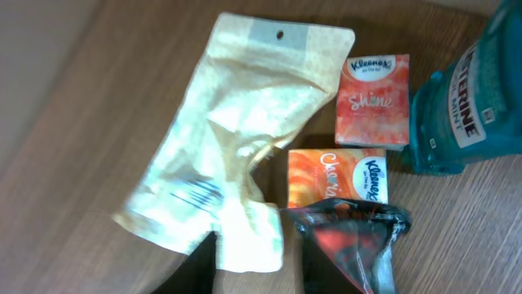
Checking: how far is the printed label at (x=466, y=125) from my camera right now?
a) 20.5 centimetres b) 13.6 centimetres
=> b) 13.6 centimetres
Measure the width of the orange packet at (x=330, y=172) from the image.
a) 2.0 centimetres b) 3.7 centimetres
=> b) 3.7 centimetres
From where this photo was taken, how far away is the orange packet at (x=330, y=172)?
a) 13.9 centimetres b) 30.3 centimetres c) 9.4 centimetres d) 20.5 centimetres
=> d) 20.5 centimetres
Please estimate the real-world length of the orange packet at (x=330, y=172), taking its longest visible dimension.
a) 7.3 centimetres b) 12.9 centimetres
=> a) 7.3 centimetres
